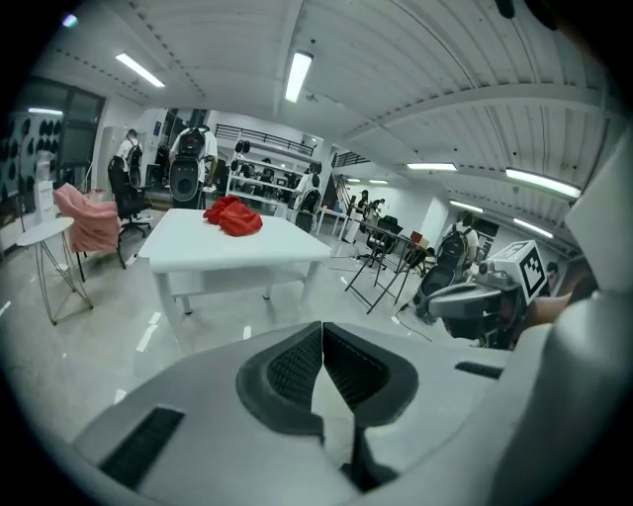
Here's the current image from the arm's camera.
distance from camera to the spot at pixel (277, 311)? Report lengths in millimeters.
Around 1253 mm

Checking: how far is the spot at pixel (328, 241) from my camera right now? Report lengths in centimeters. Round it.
Around 383 cm

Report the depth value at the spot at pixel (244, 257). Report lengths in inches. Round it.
Around 19 in

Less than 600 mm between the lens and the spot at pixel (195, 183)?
No

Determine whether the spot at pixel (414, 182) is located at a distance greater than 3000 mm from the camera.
Yes

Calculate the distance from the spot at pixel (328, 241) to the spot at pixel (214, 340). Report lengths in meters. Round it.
Around 3.29 m

